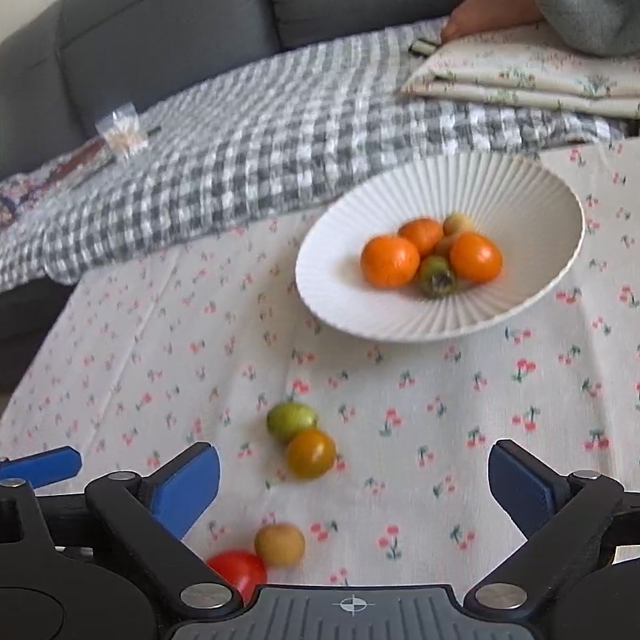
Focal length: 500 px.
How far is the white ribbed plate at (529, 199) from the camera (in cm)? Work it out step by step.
True size ~ 21.6 cm
Opposite edges: (297, 289), (582, 208)
Apparent size = sqrt((582 - 297)**2 + (289 - 208)**2) = 296 px
Depth = focal length * true size / apparent size = 500 * 21.6 / 296 = 36.5 cm
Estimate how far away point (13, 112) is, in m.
1.078
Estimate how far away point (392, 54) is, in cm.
69.1
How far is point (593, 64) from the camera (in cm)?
45.7
